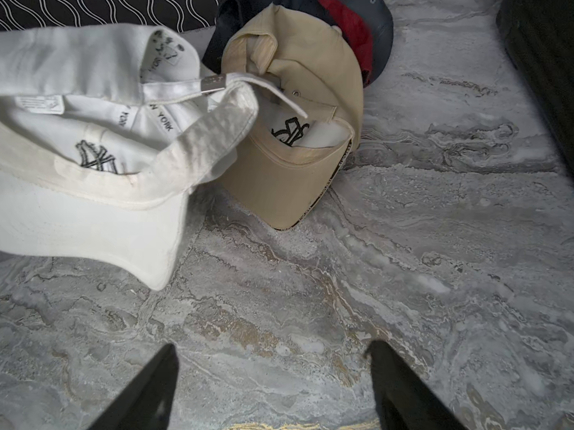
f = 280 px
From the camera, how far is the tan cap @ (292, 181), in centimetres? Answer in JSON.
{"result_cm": 34.4}
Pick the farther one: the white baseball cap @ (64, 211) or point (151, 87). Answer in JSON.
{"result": "white baseball cap @ (64, 211)"}
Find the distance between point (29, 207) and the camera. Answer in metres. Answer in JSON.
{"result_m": 0.241}
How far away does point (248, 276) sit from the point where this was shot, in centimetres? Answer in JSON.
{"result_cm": 36.1}
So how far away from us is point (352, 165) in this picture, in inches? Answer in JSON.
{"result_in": 15.2}
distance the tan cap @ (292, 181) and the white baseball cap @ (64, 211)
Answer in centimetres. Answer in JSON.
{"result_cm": 23.2}
